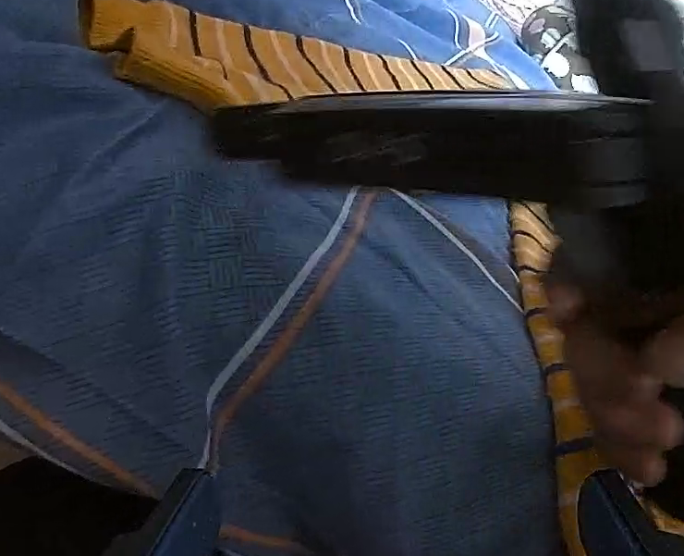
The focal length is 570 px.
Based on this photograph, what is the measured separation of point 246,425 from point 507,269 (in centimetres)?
18.2

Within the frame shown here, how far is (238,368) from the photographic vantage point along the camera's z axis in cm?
15.7

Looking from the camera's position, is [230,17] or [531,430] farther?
[230,17]

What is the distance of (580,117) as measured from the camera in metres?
0.094

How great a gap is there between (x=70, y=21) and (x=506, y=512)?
233 mm

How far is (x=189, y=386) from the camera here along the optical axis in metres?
0.150

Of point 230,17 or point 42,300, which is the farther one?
point 230,17

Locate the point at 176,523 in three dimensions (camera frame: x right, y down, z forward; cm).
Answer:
(-2.9, 4.1, 8.9)

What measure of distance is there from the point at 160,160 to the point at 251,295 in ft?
0.173

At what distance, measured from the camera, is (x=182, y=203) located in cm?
16.9

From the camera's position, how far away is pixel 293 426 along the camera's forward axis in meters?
0.160

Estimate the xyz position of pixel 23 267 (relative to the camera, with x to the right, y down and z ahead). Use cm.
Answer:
(-8.7, -0.4, 13.8)

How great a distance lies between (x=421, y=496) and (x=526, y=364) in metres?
0.091

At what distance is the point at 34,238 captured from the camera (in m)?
0.142

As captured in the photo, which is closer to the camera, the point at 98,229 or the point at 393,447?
the point at 98,229

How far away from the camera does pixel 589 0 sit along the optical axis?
0.326 ft

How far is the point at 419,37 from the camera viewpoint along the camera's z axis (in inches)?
18.85

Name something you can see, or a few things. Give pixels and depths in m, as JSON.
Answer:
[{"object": "yellow garment", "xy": [259, 57], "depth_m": 0.241}, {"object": "blue bedcover", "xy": [111, 261], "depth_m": 0.149}]
